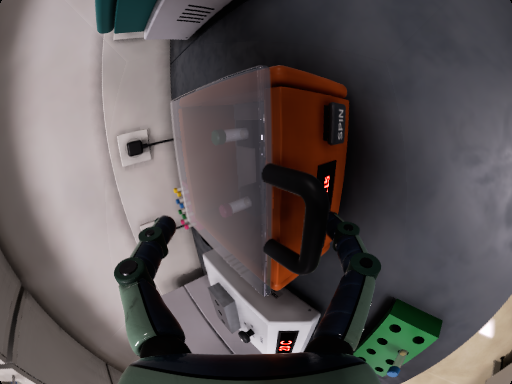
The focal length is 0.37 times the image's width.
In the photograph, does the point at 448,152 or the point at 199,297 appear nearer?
the point at 448,152

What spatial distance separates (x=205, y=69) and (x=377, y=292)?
1.304 feet

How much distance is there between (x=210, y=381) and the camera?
1.9cm

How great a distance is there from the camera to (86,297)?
424 millimetres

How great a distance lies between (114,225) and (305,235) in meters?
0.610

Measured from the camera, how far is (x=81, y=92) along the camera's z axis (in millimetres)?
305

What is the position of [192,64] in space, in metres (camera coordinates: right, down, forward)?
(-0.126, -0.253, 0.308)

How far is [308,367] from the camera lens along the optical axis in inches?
0.86

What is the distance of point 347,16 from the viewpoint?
95mm

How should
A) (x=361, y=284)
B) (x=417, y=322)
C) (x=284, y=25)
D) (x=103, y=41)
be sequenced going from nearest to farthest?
(x=361, y=284)
(x=417, y=322)
(x=284, y=25)
(x=103, y=41)

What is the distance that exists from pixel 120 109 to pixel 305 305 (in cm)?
55.9

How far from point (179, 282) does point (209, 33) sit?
750 mm

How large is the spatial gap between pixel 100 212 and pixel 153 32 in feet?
1.610

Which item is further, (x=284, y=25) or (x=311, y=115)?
(x=284, y=25)

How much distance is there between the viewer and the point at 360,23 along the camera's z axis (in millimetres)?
91

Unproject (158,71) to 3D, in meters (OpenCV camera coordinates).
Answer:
(-0.257, -0.318, 0.391)

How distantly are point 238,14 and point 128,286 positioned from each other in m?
0.299

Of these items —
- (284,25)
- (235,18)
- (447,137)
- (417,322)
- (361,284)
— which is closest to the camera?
(361,284)

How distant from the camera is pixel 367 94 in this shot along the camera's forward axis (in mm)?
114

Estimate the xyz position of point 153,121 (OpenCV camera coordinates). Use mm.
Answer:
(-270, -186, 432)

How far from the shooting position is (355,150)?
0.454 feet

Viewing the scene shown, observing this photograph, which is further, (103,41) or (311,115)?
(103,41)

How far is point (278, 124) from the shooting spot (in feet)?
0.279
